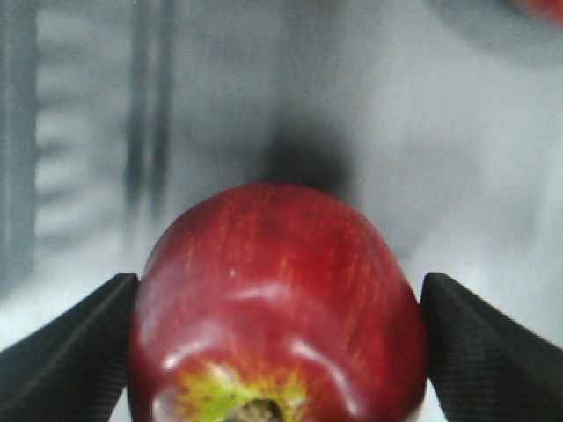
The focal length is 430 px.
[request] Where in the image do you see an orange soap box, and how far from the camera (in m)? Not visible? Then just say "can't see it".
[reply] can't see it
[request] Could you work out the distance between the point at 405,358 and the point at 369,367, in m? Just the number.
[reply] 0.011
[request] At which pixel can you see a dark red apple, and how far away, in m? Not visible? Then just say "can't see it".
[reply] 277,326, 0.083 metres
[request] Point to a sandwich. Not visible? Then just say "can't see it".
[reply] can't see it
